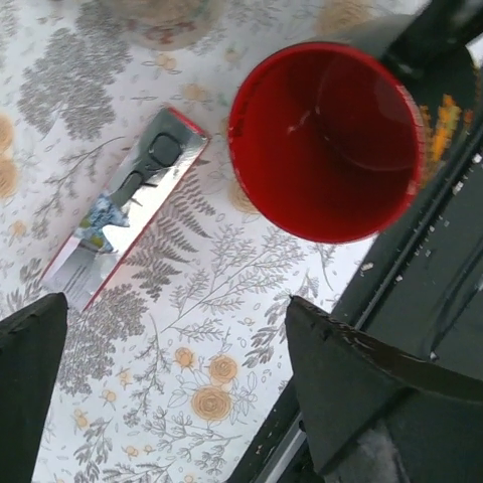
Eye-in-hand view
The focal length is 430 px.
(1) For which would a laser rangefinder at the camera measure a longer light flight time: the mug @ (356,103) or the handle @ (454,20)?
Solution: the mug
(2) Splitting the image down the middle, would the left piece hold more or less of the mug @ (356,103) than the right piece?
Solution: less
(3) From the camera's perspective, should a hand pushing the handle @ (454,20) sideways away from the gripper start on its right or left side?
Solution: left
